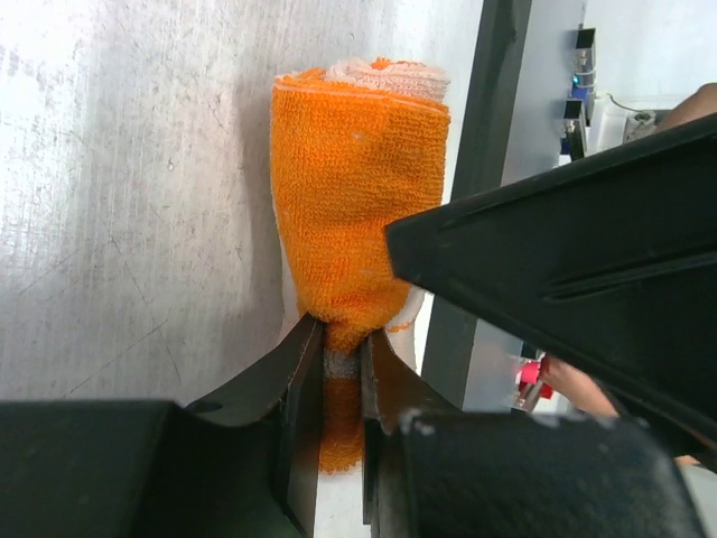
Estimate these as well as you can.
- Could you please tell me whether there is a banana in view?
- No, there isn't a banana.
- For this image, is the camera closer to the orange roll at column 359, row 191 or not, when compared with the spot at column 491, row 155?
- Yep.
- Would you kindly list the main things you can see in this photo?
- A folded cloth, gripper fingers, a metallic surface, part of a person
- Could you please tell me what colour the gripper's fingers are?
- The gripper's fingers are black.
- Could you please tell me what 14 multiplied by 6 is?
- 14 multiplied by 6 is 84.
